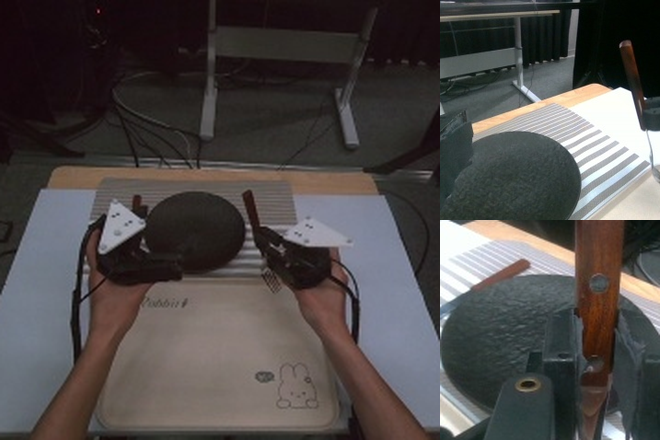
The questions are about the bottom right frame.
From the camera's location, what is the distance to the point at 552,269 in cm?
45.0

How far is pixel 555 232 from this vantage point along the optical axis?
1.64m

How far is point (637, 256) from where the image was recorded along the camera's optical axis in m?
1.83

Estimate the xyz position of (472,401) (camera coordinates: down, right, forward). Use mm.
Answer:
(56, -60, 248)

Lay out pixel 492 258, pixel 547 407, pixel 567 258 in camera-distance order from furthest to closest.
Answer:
pixel 567 258 → pixel 492 258 → pixel 547 407

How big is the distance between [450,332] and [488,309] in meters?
0.05

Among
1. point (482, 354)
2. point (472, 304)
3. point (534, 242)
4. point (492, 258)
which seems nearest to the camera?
point (482, 354)

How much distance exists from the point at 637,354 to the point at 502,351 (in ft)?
0.79

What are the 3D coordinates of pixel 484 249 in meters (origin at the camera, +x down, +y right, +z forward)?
(-0.124, -0.101, 0.481)

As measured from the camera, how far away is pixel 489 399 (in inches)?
9.78

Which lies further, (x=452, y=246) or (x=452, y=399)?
(x=452, y=246)

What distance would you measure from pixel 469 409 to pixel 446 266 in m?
0.25

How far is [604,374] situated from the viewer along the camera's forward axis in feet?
0.31

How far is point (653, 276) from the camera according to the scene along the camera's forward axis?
1.67 m

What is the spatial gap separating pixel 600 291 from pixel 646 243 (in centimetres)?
195.0

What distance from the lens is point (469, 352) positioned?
0.969ft

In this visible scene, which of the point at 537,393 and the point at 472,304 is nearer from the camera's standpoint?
the point at 537,393

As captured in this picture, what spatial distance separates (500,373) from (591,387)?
19.6 centimetres

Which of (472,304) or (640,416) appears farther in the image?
(472,304)

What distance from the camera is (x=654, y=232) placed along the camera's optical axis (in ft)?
6.24

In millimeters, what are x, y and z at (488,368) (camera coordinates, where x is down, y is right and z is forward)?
(35, -55, 284)

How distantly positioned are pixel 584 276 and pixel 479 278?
0.35 metres

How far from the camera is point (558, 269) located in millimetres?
455
